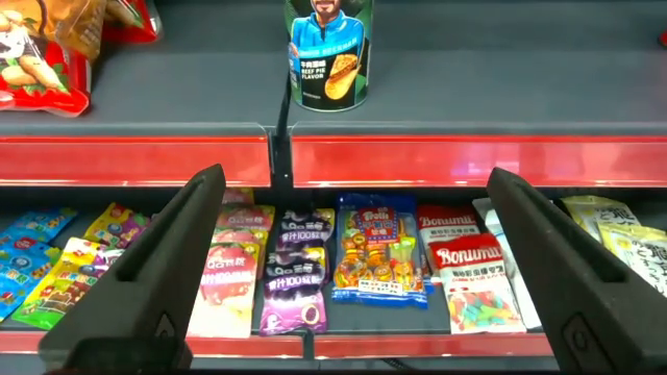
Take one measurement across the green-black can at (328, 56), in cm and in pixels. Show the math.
True size ≈ 6.2 cm
Edges: (288, 56), (369, 56)
Size in the image = 369 - 288 = 81 px
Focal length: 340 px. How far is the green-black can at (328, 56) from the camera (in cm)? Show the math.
Depth = focal length × true size / size in the image = 340 × 6.2 / 81 = 26.0 cm
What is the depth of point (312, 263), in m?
0.639
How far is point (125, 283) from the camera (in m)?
0.078
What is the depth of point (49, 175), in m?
0.281
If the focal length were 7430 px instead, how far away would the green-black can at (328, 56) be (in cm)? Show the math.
Depth = focal length × true size / size in the image = 7430 × 6.2 / 81 = 568.7 cm
